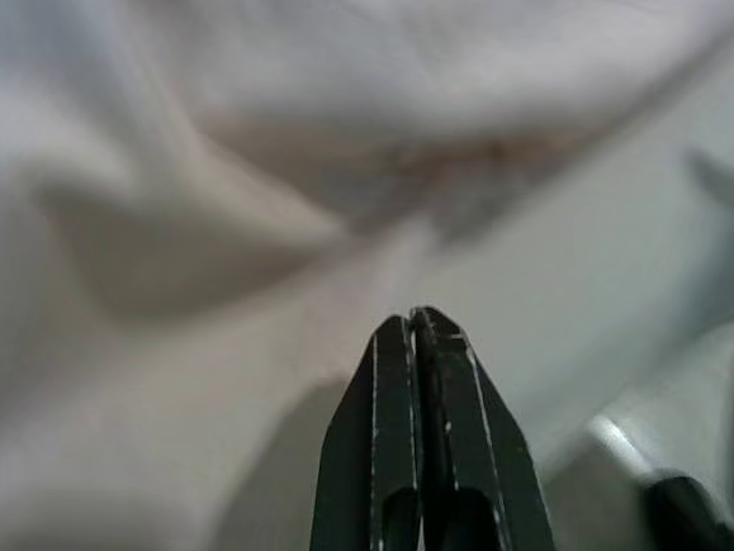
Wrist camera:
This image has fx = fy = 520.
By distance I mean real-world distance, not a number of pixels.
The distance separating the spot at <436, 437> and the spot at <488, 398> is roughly 1.0cm.
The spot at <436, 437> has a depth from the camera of 7.3cm.
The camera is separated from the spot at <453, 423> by 7.0cm.
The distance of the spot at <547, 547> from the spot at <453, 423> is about 1.9cm.
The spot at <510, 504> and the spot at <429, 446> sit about 1.5cm from each other.
